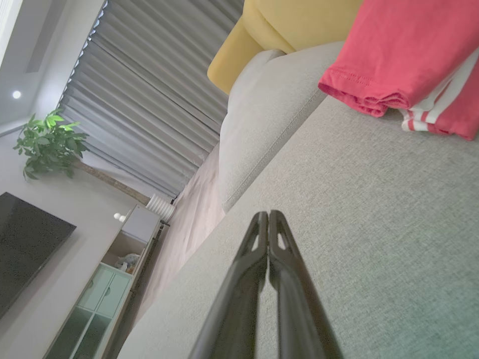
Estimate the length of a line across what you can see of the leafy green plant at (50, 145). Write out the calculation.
Physical size ≈ 70.9 cm
Opposite edges: (49, 112), (51, 172)
Size in the image = √((51 − 49)² + (172 − 112)²) = 60 px
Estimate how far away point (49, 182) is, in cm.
279.8
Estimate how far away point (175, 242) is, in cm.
241.9
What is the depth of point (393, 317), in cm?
13.5
